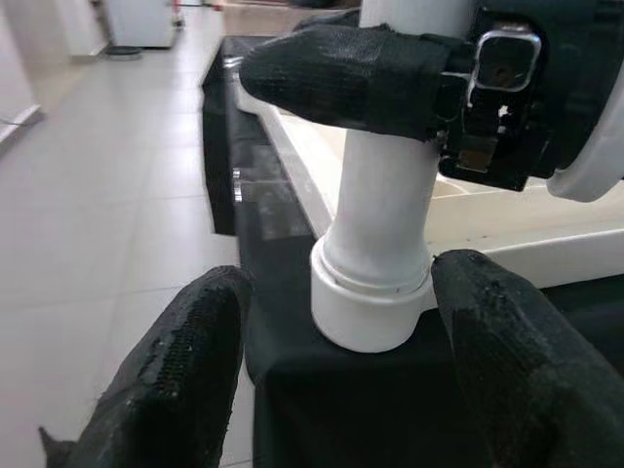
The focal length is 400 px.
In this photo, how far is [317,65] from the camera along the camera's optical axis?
0.330 feet

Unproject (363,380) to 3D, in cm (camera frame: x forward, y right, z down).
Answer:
(19.3, 2.0, 7.0)

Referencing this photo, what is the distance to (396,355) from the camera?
19.1 cm

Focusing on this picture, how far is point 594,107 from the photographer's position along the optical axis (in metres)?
0.09

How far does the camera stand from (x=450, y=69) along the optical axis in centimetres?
9.4

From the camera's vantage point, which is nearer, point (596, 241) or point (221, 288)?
point (221, 288)

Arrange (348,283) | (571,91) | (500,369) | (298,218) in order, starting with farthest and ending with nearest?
(298,218) → (348,283) → (571,91) → (500,369)

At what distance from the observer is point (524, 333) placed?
63 mm

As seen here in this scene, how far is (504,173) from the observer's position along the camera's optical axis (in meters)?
0.11

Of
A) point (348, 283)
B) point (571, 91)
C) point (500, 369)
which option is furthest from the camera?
point (348, 283)

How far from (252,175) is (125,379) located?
0.29 m

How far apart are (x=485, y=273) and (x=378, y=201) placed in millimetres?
67

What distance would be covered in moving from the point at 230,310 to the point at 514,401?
5.3 cm

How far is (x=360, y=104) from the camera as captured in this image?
102 millimetres

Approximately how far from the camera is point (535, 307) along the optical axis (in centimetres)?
6.7

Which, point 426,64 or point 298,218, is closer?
point 426,64

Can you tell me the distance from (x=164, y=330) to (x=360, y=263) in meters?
0.10

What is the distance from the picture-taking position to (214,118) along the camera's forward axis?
2.981ft

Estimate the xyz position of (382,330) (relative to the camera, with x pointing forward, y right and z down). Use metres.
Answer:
(0.177, 0.027, 0.042)

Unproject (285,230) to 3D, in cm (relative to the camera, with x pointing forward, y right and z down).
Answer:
(27.5, -2.4, -0.3)

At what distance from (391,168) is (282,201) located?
0.618ft

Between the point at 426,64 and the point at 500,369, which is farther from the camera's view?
the point at 426,64

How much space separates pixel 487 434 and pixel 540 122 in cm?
7.0
